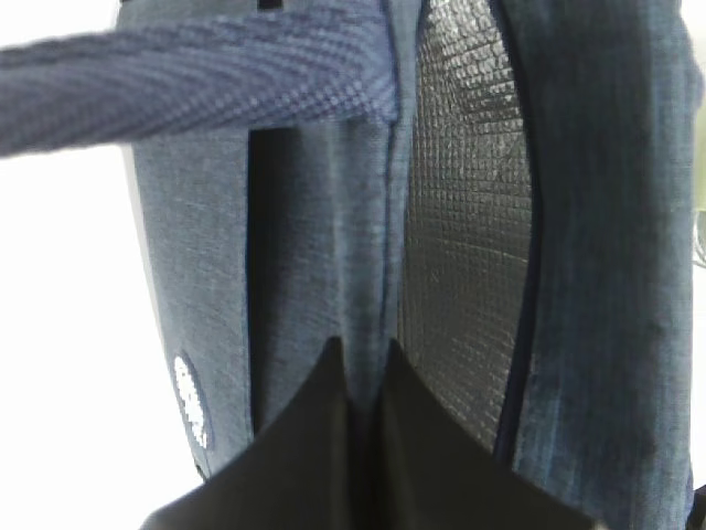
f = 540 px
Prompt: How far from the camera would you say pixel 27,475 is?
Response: 254mm

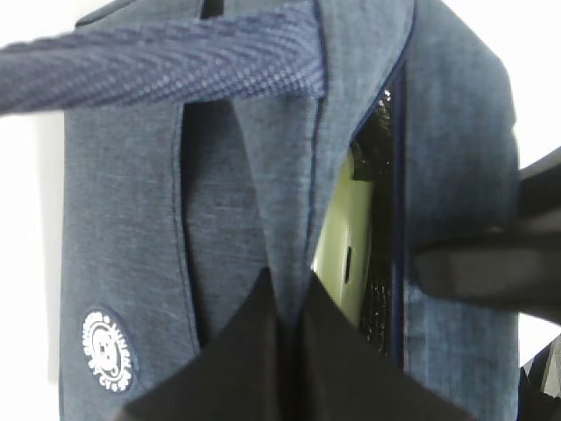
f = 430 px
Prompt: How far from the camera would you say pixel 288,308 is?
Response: 100mm

